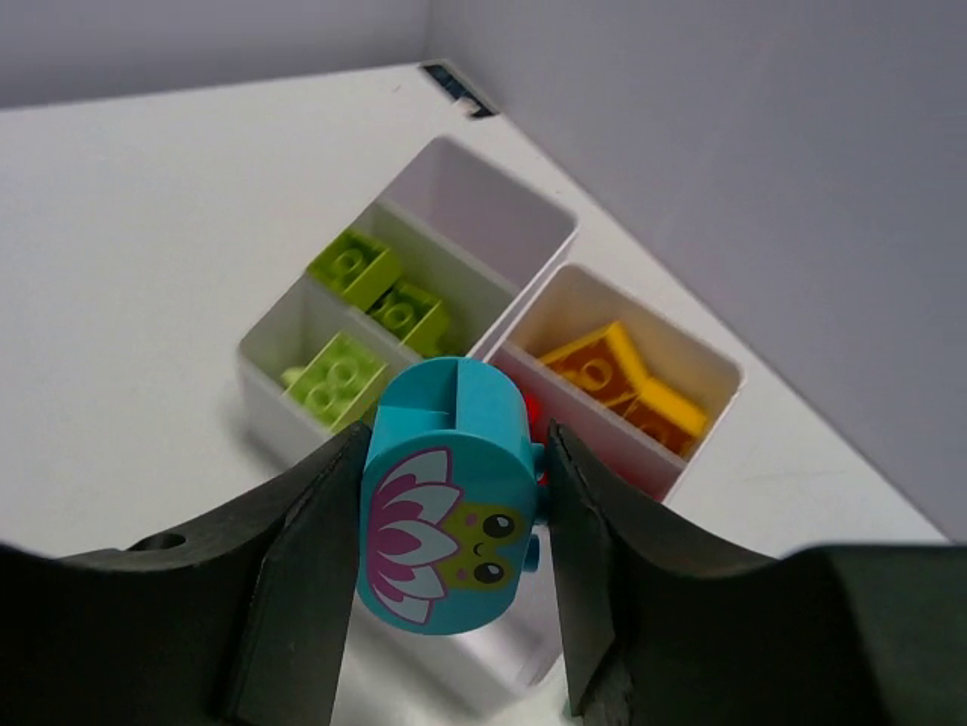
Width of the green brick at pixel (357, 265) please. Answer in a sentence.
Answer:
The width across the green brick at pixel (357, 265) works out to 3.7 centimeters.
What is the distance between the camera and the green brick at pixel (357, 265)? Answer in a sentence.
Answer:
The depth of the green brick at pixel (357, 265) is 28.5 centimeters.
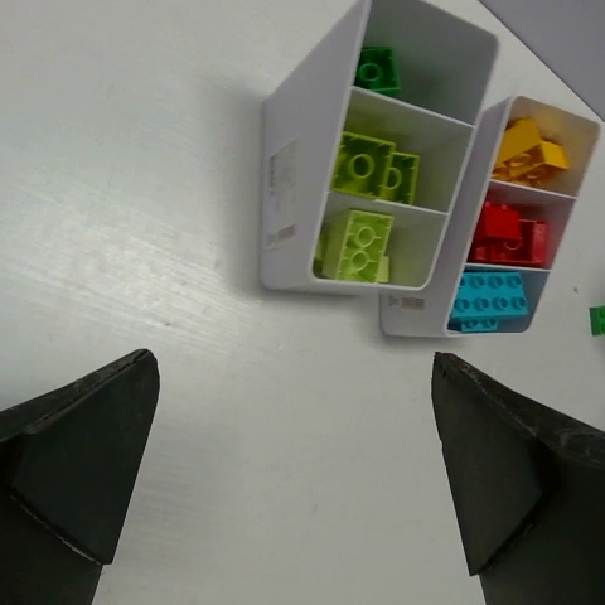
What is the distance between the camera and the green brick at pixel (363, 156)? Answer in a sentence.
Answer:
The depth of the green brick at pixel (363, 156) is 27.2 centimeters.
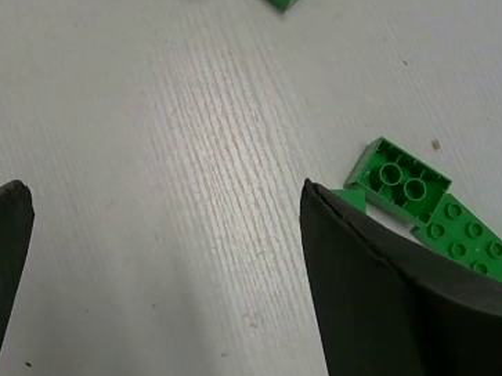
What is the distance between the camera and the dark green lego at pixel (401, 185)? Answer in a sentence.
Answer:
The depth of the dark green lego at pixel (401, 185) is 31.0 centimeters.
